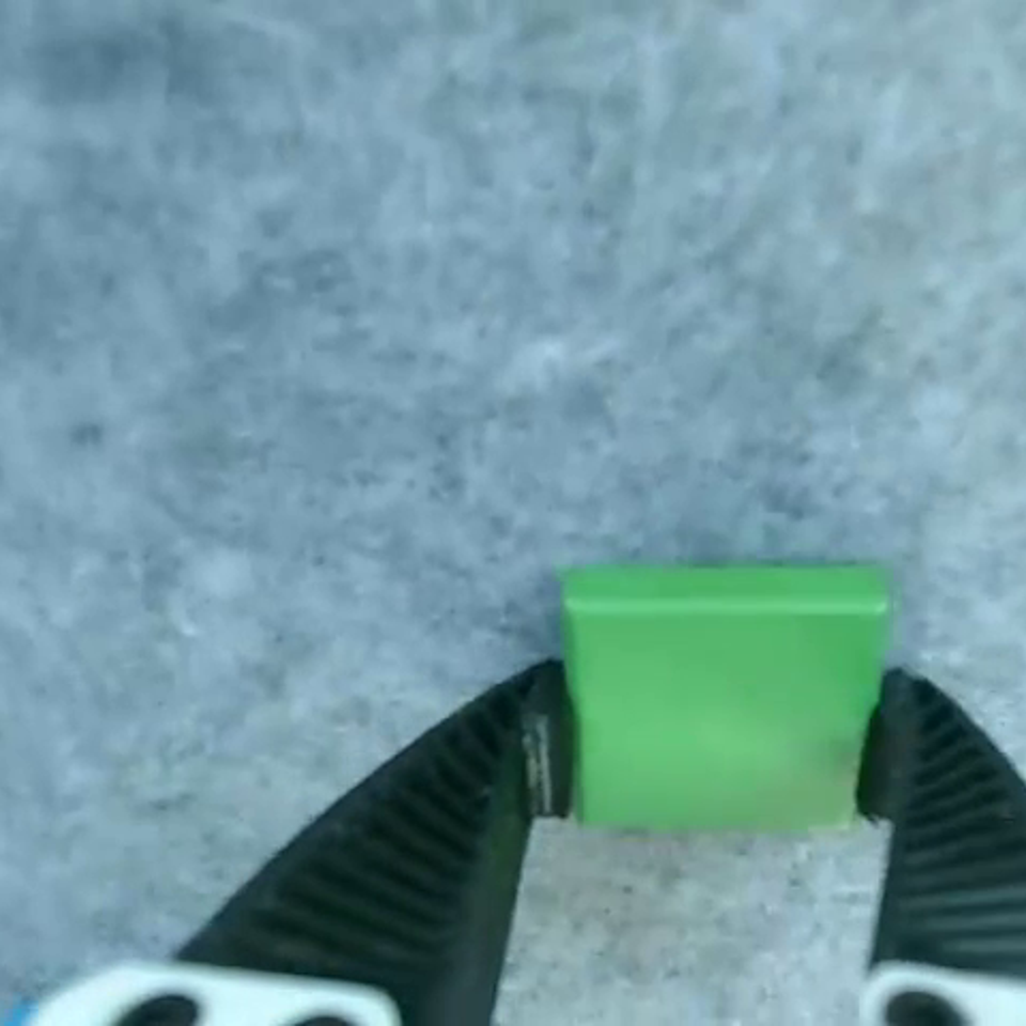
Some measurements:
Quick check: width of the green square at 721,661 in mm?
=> about 34 mm
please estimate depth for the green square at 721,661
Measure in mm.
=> about 104 mm
